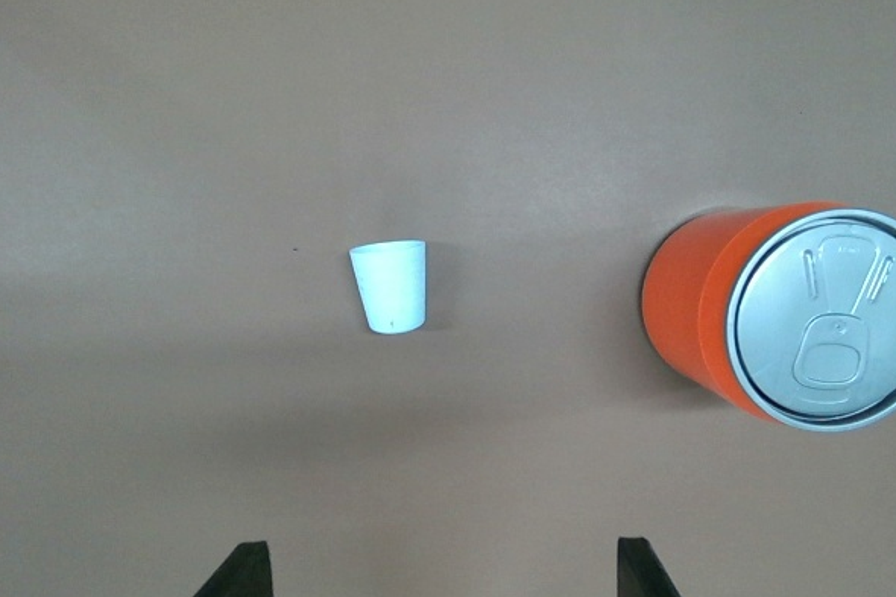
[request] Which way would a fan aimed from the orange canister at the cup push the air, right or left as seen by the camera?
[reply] left
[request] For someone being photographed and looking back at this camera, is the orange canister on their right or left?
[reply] left
